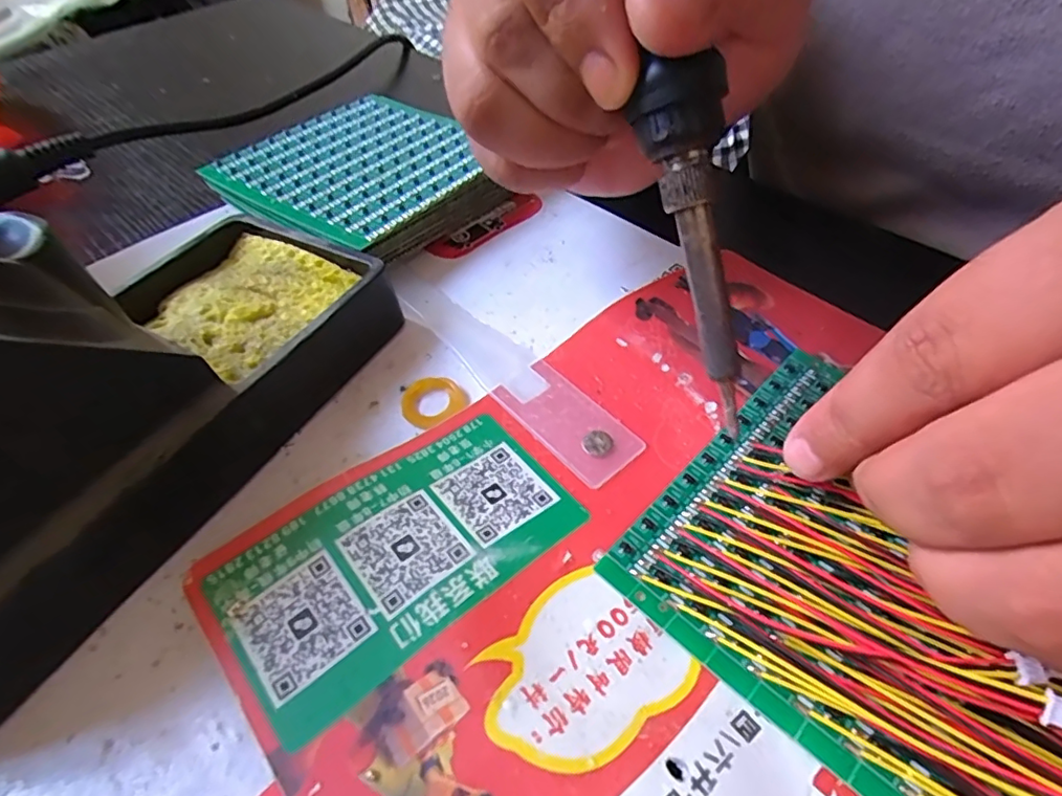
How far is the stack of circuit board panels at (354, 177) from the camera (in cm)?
24.5
